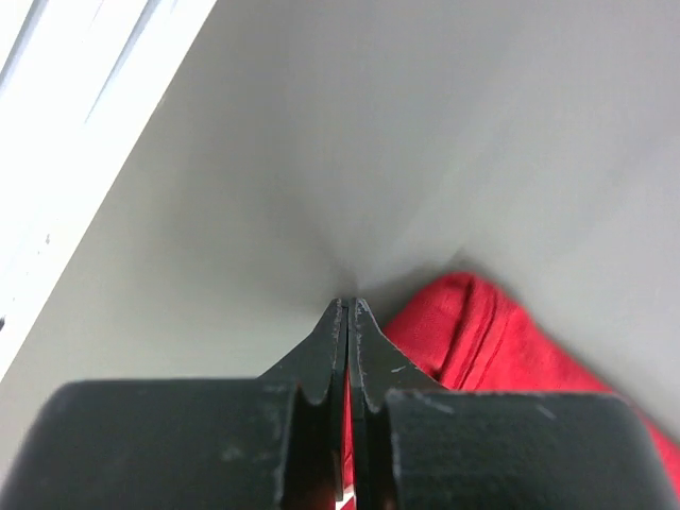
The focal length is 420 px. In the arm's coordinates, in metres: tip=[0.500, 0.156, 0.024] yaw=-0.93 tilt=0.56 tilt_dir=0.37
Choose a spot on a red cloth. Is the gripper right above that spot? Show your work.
Red cloth: pixel (461, 329)
Where the gripper would land: (346, 304)
Offset right in the picture ≈ 0.040 m
Offset up in the picture ≈ -0.008 m
Picture right, in the arm's axes = (cos(yaw), sin(yaw)) = (cos(-0.93), sin(-0.93)) = (0.598, -0.802)
Picture up, in the arm's axes = (-sin(yaw), cos(yaw)) = (0.802, 0.598)
Move = offset right × picture right + offset up × picture up = 0.040 × (0.598, -0.802) + (-0.008) × (0.802, 0.598) = (0.018, -0.037) m
Target = tip + move = (0.500, 0.156) + (0.018, -0.037) = (0.518, 0.119) m
Length of the move = √(0.018² + (-0.037)²) = 0.041 m
Lined up (within 0.02 m)? 0.041 ≥ 0.02, so no
